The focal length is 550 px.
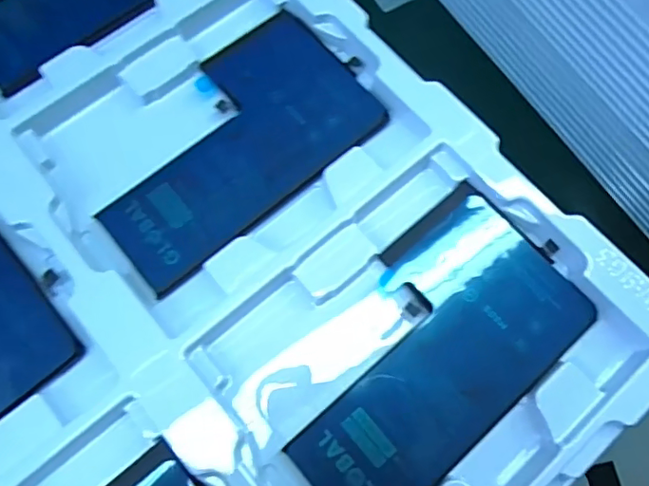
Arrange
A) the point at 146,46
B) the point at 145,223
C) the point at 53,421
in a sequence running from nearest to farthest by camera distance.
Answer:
1. the point at 53,421
2. the point at 145,223
3. the point at 146,46

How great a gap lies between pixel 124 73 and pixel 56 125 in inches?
1.25

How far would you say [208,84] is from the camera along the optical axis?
212mm

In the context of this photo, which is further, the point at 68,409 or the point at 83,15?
the point at 83,15

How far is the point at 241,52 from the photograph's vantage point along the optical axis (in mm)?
219

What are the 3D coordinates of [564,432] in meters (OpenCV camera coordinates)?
(0.075, 0.059, 0.174)

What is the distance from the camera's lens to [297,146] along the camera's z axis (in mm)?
203

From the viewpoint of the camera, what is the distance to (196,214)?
7.65 inches

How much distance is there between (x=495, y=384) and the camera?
0.181m

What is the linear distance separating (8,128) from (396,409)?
16.6 centimetres

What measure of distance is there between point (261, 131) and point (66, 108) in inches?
2.90

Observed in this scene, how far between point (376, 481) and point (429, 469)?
0.017m

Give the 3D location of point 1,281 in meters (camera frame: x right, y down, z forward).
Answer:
(-0.108, 0.013, 0.185)

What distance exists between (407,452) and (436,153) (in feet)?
0.340

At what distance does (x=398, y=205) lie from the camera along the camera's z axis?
20.0 cm

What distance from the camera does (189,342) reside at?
175mm

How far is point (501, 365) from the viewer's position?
18.3cm

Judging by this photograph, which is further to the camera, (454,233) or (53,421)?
(454,233)

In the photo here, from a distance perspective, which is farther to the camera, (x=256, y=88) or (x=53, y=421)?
(x=256, y=88)

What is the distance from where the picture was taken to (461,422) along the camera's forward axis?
0.177m

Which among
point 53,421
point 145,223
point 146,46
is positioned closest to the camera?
point 53,421

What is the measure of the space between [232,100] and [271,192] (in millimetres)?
41

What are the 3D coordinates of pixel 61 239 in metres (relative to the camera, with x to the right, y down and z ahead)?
(-0.087, -0.001, 0.183)
